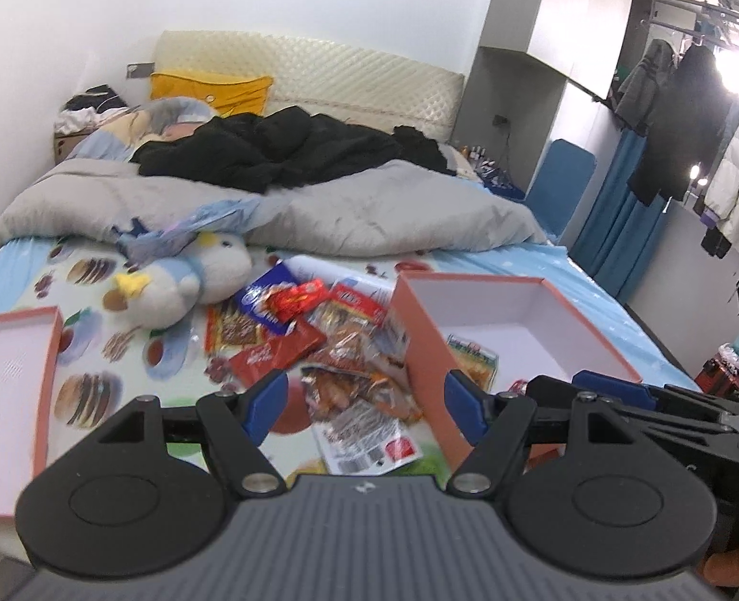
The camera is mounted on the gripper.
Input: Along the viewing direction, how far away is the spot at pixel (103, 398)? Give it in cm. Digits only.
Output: 36
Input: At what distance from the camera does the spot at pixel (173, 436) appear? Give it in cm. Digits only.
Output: 8
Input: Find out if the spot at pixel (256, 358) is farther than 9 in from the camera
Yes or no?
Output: Yes.
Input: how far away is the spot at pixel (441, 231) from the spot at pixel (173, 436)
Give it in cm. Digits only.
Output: 81
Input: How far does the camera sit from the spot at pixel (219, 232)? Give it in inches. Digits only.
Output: 22
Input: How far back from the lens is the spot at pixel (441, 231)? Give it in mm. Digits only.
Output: 831
